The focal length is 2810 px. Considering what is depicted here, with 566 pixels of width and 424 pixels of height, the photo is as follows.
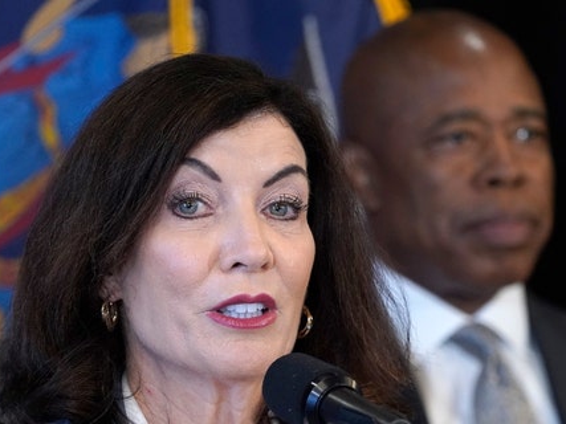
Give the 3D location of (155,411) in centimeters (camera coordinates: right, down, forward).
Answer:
(-17, 26, 369)

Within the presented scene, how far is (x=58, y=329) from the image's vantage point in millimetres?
3721

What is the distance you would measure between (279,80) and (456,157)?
133 centimetres

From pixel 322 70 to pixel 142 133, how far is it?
175 centimetres

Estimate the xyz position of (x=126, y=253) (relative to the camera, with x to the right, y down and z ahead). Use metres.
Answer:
(-0.20, 0.05, 3.59)

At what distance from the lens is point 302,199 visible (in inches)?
146

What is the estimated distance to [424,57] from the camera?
5.27 meters

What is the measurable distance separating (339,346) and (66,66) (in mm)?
953

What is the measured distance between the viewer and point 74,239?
3.62 m

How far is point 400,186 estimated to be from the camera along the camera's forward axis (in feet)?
17.1

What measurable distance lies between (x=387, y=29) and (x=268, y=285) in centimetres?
188

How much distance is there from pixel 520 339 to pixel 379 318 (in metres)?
1.18

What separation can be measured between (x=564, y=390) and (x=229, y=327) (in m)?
1.63

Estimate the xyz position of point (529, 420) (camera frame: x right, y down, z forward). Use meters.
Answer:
(0.44, 0.37, 4.97)

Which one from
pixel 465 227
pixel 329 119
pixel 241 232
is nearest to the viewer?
pixel 241 232

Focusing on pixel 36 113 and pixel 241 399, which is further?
pixel 36 113

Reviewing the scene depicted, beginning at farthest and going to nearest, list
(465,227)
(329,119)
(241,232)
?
(465,227)
(329,119)
(241,232)

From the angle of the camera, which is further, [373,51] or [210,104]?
[373,51]

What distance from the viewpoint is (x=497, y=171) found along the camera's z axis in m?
5.08

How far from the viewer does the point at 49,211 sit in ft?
12.2

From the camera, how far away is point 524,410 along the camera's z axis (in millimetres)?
4988

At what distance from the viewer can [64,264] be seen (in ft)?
12.0

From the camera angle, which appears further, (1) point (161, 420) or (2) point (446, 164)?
(2) point (446, 164)
